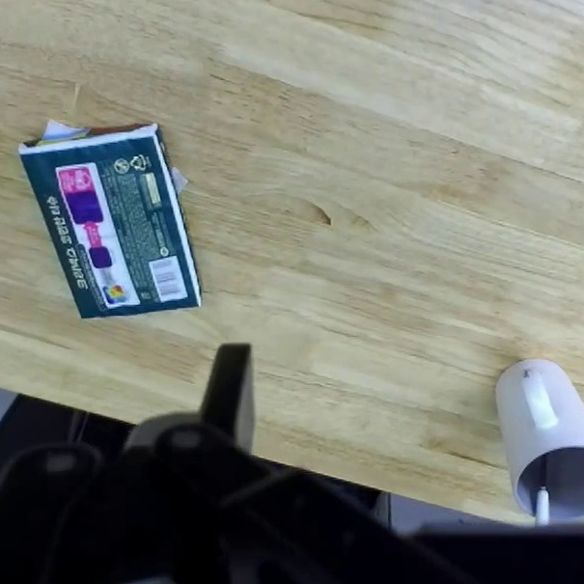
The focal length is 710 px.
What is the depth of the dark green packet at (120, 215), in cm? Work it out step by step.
Actual span ≈ 11.3 cm
Edge pixels: (52, 242), (178, 194)
Apparent span = √((178 - 52)² + (242 - 194)²) = 135 px
Distance = focal length × actual span / apparent span = 710 × 11.3 / 135 = 59.4 cm
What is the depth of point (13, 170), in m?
0.589
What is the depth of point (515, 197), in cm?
58.2
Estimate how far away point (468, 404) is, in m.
0.690
